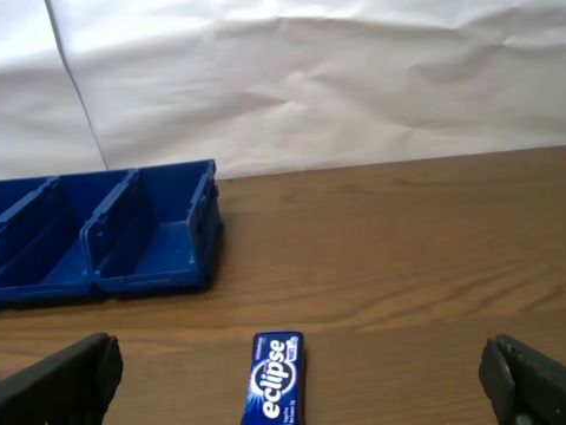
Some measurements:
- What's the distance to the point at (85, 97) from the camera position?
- 56.5 cm
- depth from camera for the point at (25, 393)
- 6.8 cm
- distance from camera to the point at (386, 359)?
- 29.3 cm
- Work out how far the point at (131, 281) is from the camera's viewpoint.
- 36.5 cm
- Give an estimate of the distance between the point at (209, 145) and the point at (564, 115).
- 56.1 cm
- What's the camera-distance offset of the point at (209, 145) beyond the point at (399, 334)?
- 28.9 cm
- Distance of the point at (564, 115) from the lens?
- 58.5 cm
